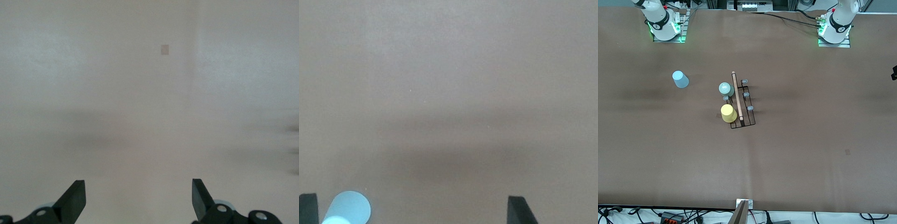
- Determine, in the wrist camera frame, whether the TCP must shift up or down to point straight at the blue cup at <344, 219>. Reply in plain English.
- Down, in the camera frame.
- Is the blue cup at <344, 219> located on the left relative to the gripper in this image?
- yes
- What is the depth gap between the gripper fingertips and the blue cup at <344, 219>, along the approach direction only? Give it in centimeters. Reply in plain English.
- 33.9 cm forward.
